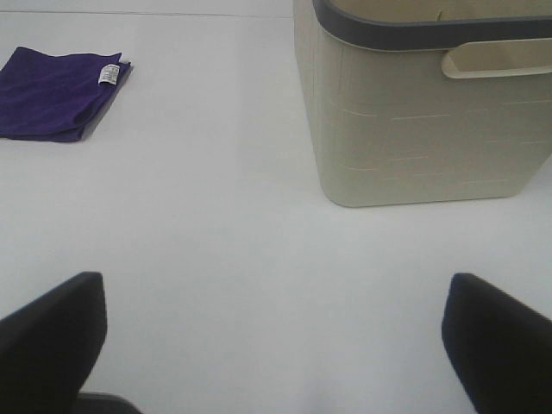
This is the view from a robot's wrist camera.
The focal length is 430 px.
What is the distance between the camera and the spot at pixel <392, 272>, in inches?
Around 15.8 in.

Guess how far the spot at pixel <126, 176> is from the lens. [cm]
Around 47.1 cm.

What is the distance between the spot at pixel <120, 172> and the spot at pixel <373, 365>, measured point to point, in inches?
Around 12.6 in.

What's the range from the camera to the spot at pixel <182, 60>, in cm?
Around 61.3 cm.

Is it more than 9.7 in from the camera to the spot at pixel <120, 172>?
Yes.

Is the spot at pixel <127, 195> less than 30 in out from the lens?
Yes.

